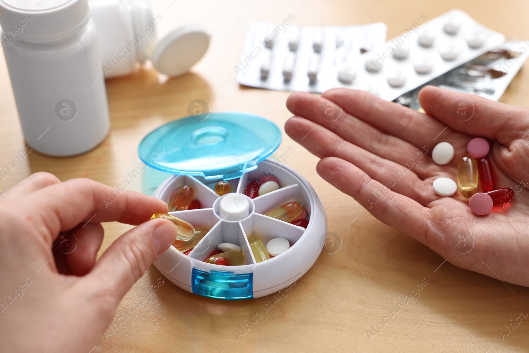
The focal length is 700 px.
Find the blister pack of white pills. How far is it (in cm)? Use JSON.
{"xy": [303, 55], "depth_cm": 45.6}
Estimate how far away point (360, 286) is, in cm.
32.5
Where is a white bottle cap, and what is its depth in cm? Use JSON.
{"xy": [179, 49], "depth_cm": 42.4}
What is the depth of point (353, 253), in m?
0.339
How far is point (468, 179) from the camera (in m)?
0.351
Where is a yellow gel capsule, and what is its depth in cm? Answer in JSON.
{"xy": [180, 226], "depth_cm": 31.5}
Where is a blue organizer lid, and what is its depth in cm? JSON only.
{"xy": [211, 145], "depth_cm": 36.7}
